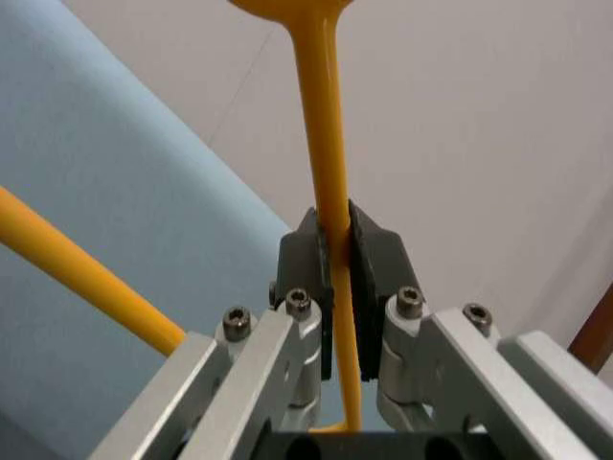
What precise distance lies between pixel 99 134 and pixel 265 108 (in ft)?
0.894

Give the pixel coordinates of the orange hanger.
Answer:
(323, 144)

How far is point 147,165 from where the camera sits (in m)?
0.452

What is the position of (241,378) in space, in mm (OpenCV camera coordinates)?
(-13, 23, 65)

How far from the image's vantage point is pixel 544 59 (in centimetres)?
59.1

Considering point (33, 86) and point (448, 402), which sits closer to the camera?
point (448, 402)

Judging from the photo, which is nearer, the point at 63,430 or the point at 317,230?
the point at 317,230

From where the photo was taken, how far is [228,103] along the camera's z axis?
580 millimetres

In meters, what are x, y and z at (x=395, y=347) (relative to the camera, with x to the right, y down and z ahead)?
(0.025, 0.024, 0.086)

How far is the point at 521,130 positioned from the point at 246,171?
541 millimetres

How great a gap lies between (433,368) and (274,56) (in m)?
0.568

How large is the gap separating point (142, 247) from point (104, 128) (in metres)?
0.138

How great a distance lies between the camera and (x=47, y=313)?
16.58 inches

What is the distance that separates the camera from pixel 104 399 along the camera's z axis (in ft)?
1.436

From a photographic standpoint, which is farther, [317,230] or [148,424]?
[317,230]

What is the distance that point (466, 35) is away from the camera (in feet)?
1.889

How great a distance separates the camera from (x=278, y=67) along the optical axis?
1.880 ft

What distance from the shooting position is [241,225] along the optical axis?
475 mm
